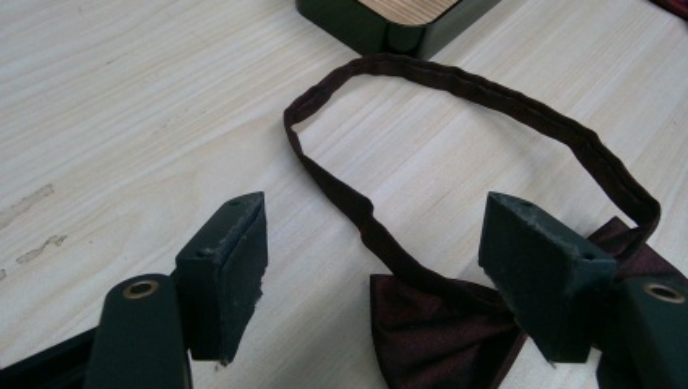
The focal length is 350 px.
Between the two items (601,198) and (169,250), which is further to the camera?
(601,198)

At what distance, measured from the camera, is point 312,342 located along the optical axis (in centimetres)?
13.2

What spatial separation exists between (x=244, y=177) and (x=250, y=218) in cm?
8.2

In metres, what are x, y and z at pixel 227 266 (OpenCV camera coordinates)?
(-0.023, 0.015, 0.071)

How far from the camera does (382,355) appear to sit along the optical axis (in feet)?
0.42

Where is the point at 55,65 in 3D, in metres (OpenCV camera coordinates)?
(-0.156, -0.070, 0.189)

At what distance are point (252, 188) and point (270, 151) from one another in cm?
2.2

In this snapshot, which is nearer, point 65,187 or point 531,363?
point 531,363

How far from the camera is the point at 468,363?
5.00 inches

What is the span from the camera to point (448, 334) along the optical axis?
12.8cm

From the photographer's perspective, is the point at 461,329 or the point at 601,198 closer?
the point at 461,329

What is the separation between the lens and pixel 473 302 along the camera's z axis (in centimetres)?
12.8

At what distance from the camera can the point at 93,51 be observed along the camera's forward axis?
0.20 metres

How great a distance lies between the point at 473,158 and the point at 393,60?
0.223ft

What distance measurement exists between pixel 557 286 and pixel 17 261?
0.19 meters

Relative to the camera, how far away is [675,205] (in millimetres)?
168

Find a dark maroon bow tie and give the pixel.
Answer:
(438, 323)

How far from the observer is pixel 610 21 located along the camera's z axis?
0.768ft
